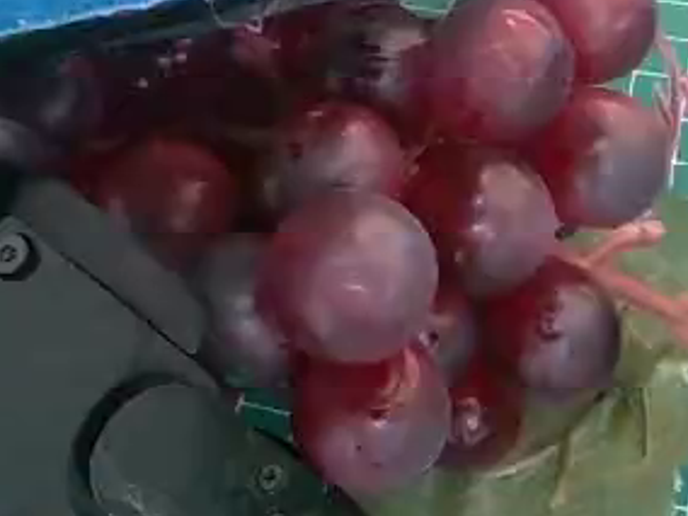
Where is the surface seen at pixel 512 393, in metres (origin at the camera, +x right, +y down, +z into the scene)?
(0.022, 0.017, 0.124)

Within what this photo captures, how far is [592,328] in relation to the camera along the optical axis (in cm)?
11.8

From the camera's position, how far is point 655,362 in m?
0.13

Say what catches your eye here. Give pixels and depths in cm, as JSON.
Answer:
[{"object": "green leaf", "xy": [575, 485], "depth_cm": 12.7}]

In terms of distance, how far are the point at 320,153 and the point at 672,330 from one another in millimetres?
55

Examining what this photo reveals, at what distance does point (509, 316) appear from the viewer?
11.9 cm

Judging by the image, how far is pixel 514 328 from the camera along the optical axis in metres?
0.12

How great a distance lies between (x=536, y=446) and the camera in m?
0.13

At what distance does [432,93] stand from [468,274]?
0.02 m

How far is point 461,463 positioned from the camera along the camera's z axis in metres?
0.13

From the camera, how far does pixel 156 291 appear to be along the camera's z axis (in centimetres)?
9.2

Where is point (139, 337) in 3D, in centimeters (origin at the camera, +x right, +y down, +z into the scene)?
(-1.9, 0.7, 9.0)

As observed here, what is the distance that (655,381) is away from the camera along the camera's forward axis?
0.13m

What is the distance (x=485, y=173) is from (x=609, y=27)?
2.7 centimetres

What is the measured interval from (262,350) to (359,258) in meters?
0.02
